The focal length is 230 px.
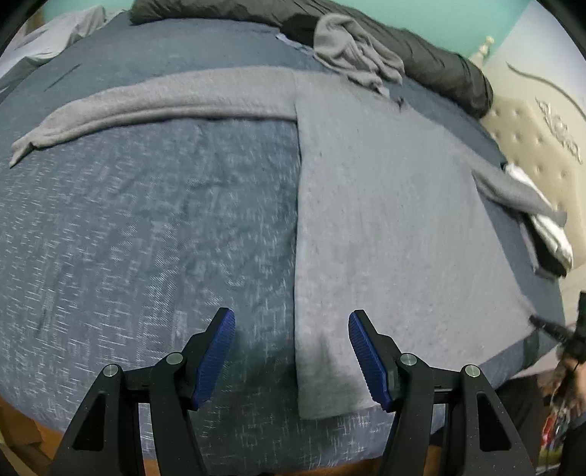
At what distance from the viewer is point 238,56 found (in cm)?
40.6

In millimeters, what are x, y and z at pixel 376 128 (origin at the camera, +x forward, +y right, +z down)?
(386, 155, -205)

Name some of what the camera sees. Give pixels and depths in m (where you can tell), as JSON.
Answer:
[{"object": "tufted headboard", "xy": [537, 143]}, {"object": "blue-grey bedspread", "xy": [138, 226], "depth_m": 0.186}, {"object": "crumpled grey garment", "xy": [351, 48]}, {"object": "dark rolled blanket", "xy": [423, 56]}]

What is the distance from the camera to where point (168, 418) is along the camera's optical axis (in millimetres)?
43

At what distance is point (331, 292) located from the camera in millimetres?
210

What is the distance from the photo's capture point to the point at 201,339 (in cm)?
8.4

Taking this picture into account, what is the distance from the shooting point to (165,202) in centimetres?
20.8

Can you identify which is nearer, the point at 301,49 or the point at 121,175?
the point at 121,175

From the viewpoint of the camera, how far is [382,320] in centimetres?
21.4

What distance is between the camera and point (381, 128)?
394 mm

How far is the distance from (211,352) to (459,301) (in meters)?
0.325

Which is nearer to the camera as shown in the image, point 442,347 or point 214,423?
point 214,423

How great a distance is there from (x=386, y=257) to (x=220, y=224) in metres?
0.182

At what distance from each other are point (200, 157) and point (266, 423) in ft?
0.909

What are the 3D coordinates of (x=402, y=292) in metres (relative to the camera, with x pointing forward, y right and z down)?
(0.238, 0.123, 0.059)

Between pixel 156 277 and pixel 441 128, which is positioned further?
pixel 441 128

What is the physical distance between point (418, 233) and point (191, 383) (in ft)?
1.024

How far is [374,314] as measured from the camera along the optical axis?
8.42 inches
